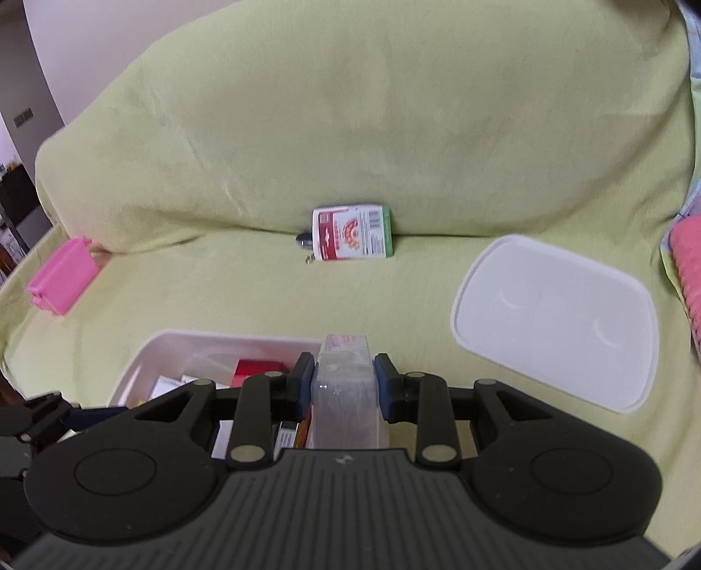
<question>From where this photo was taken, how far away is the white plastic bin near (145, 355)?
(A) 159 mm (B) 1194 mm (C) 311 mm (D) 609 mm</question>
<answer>C</answer>
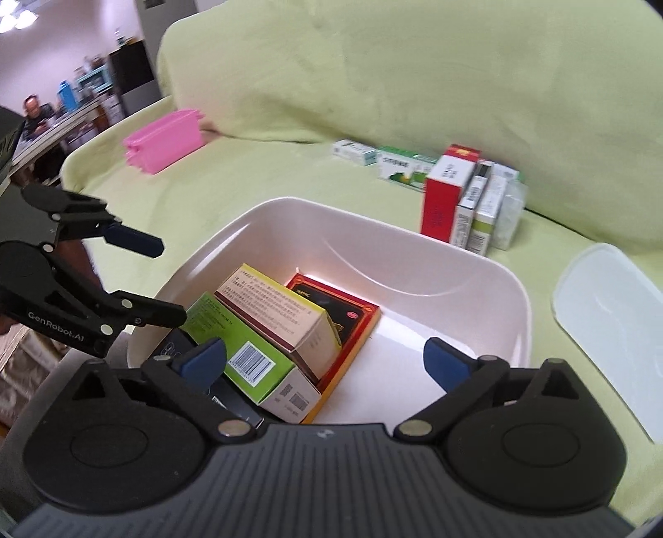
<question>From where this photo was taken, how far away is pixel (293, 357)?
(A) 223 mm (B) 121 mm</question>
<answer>A</answer>
